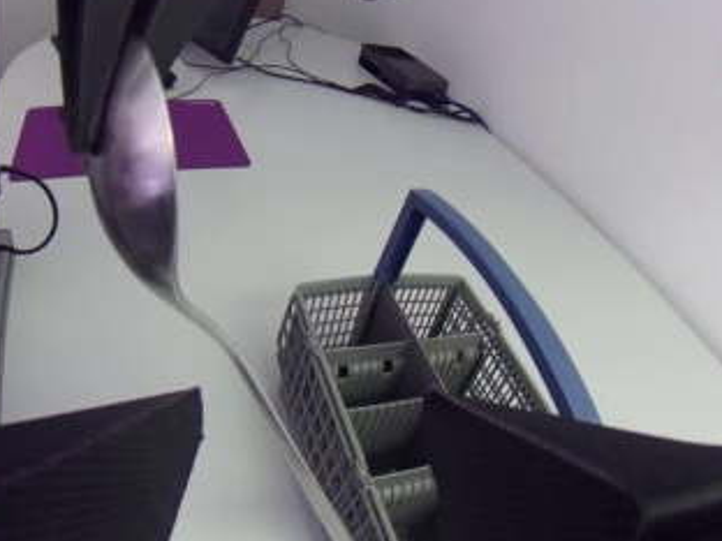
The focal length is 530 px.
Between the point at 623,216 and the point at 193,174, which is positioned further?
the point at 623,216

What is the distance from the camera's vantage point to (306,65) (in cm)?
116.6

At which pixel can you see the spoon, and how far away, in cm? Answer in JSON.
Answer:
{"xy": [144, 176], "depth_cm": 9.6}

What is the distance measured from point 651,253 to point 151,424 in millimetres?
868

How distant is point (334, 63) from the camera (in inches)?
48.18

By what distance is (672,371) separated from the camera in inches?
23.91

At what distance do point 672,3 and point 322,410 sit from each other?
0.802 meters

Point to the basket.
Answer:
(413,384)

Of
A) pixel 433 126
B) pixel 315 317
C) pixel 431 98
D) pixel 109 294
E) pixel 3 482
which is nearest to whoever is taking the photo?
pixel 3 482

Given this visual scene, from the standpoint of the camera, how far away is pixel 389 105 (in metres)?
1.075

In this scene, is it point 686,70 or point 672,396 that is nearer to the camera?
point 672,396

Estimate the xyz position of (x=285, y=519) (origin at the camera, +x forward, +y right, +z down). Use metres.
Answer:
(0.360, -0.053, 0.186)

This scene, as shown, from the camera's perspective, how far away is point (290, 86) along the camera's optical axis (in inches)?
40.47

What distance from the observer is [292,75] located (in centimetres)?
108.8

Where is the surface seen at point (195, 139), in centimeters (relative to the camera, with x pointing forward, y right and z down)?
(76.8, -25.4, -20.3)

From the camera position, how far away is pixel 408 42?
1330mm

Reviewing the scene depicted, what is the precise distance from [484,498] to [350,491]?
0.230 m

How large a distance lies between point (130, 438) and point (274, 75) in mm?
1094

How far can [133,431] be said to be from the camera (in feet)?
0.255
